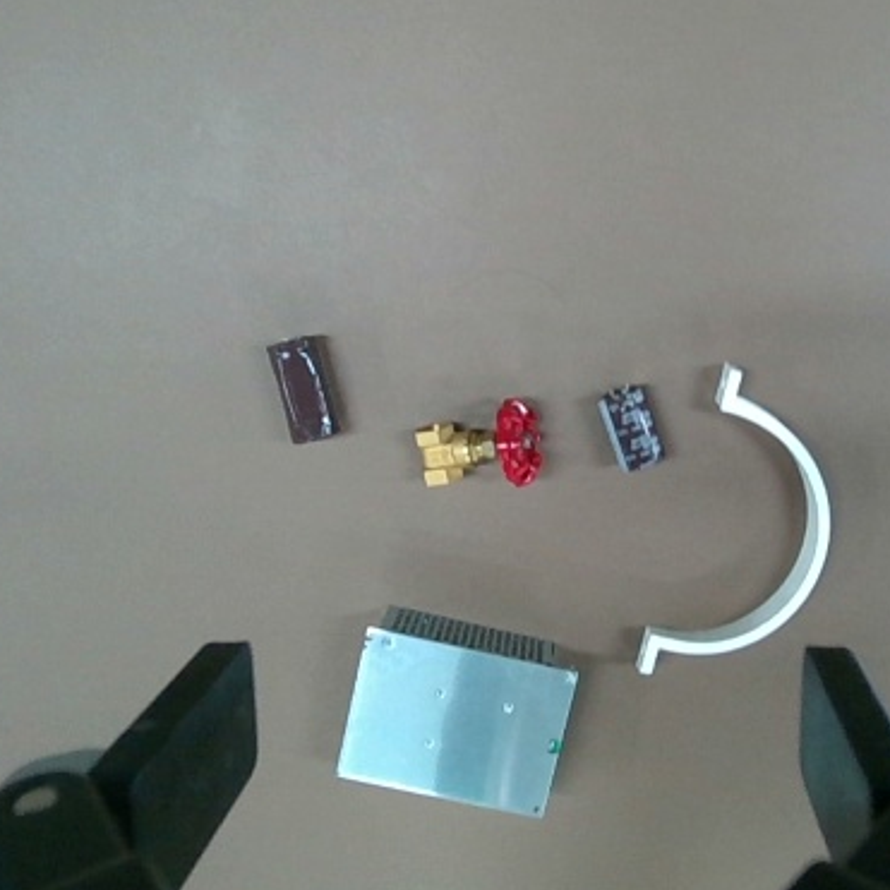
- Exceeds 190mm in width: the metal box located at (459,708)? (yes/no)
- No.
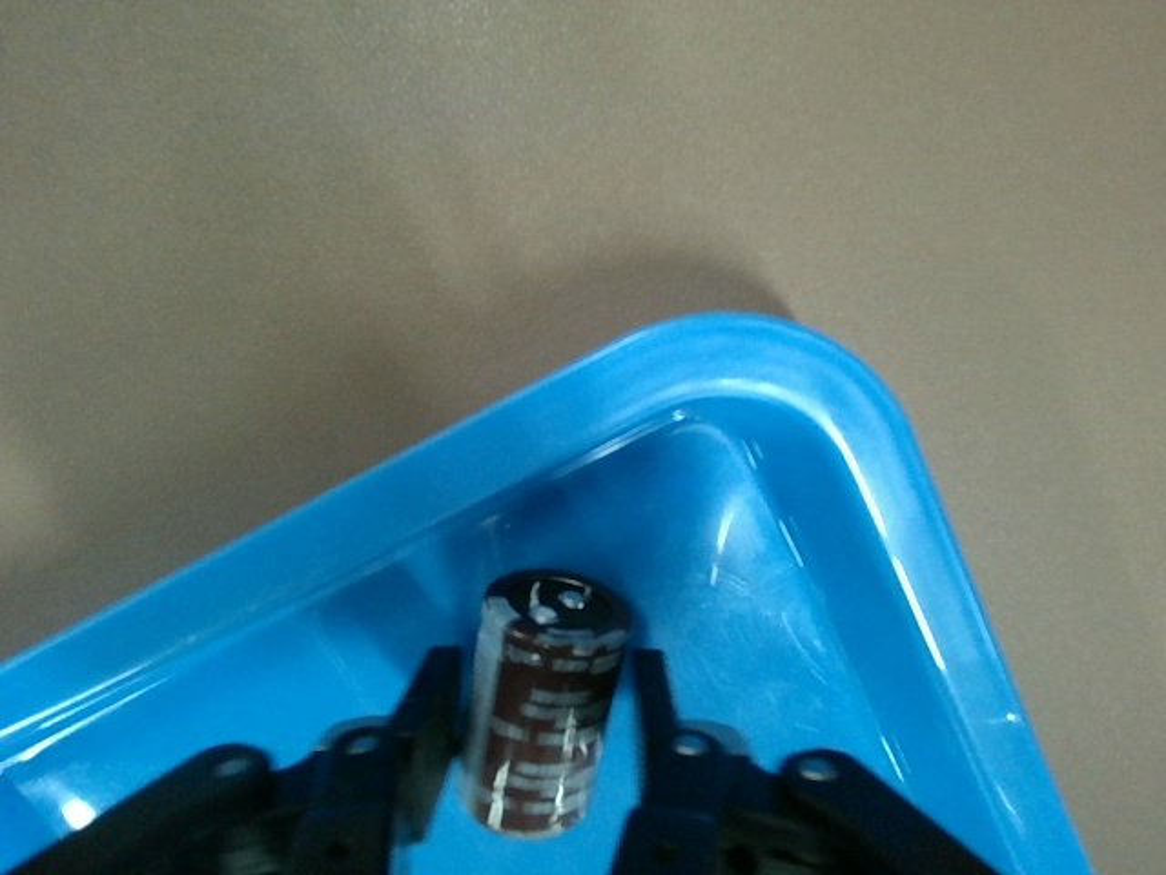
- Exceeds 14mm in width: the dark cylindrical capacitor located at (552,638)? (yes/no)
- Yes.
